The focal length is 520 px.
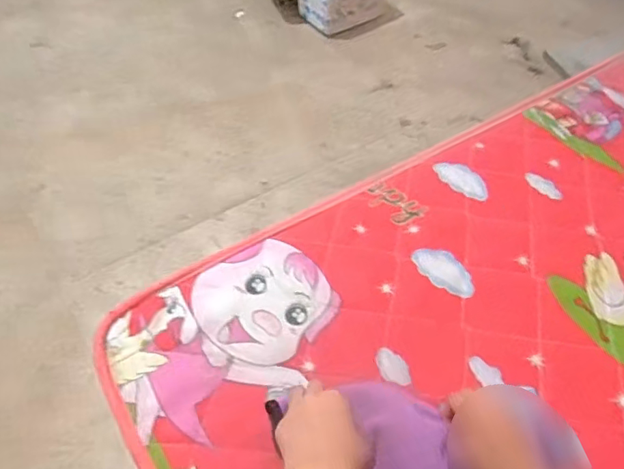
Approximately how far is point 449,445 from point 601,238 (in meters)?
0.37

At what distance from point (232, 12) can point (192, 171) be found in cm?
66.0

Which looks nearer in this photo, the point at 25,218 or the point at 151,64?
the point at 25,218

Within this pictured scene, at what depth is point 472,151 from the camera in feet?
2.51

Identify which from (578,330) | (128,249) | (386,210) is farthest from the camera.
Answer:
(128,249)

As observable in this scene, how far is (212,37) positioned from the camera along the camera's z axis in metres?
1.60

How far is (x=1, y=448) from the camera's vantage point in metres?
0.92

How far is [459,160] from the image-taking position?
0.76 meters

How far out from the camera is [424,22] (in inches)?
62.62

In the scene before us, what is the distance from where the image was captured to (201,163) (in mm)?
1307

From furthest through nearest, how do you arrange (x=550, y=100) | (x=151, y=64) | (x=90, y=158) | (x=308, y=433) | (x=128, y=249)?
(x=151, y=64) → (x=90, y=158) → (x=128, y=249) → (x=550, y=100) → (x=308, y=433)

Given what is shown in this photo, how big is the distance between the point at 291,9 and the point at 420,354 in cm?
135.1

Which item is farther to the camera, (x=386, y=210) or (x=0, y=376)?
(x=0, y=376)

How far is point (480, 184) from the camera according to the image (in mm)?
727

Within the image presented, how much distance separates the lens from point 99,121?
135.5 cm

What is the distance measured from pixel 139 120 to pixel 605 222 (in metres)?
1.11

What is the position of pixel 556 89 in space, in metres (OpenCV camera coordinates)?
(0.418, -0.246, 0.875)

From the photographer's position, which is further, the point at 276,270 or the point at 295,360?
the point at 276,270

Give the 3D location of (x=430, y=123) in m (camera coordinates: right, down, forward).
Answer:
(0.329, -0.308, 1.440)

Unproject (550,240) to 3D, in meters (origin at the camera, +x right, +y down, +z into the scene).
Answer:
(0.314, 0.008, 0.675)

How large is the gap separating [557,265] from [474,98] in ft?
2.84

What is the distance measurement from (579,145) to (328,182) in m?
0.63

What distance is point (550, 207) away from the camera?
711mm
